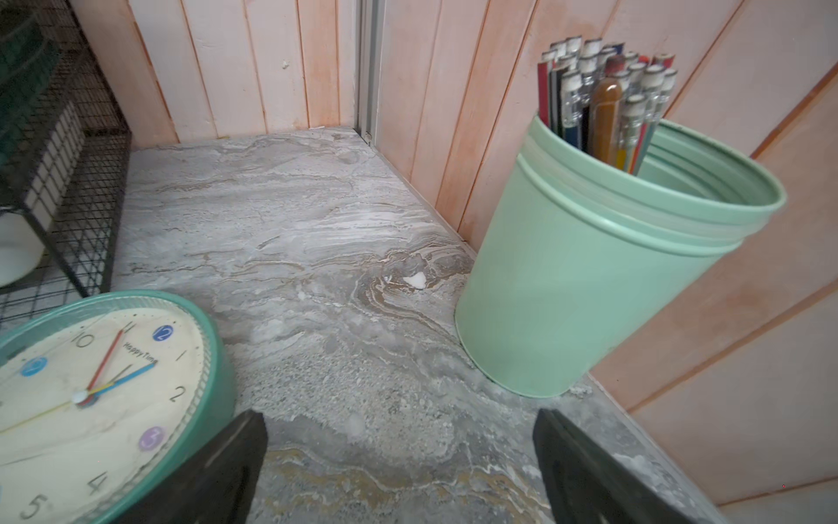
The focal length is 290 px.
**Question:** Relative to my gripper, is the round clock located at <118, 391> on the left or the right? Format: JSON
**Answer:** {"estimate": "left"}

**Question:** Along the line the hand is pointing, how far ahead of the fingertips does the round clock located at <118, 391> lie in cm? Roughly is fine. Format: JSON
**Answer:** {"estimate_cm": 4}

